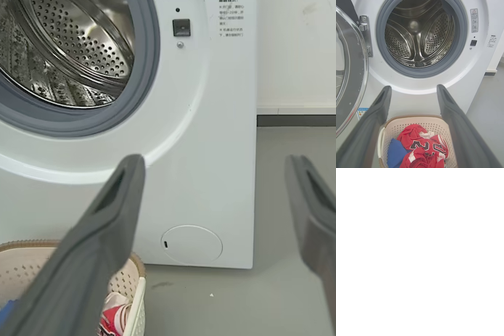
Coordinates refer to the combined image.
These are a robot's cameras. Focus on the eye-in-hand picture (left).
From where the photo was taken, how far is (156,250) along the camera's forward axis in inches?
27.26

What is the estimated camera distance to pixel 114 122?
1.830 feet

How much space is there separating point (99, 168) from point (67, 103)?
14.1 cm

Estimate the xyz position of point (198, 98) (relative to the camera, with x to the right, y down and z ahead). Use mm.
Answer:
(41, -96, 488)

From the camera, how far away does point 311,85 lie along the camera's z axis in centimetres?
102.9

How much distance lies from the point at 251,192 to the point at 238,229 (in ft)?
0.281

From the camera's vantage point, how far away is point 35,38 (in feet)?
2.836

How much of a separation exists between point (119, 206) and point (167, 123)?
0.451 metres

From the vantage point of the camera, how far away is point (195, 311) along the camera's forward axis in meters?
0.662

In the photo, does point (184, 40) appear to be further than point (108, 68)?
No

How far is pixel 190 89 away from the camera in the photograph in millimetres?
498

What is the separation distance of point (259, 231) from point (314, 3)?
2.036ft

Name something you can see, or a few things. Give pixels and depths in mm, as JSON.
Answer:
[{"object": "white washing machine", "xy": [211, 127], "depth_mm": 509}]

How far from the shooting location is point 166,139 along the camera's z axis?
0.552m

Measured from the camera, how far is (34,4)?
2.774ft

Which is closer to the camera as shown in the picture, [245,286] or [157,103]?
[157,103]

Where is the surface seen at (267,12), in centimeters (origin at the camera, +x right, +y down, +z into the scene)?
(27.1, -42.8, 93.6)

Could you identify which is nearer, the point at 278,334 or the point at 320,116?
the point at 278,334
